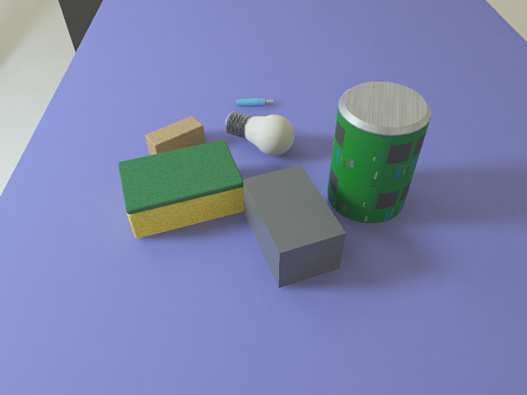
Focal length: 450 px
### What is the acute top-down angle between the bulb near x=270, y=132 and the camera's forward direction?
62 deg

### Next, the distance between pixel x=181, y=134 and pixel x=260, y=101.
4.8 in

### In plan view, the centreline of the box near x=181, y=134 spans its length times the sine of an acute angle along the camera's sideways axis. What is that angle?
54 deg

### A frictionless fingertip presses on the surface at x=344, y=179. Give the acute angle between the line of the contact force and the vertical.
90 deg

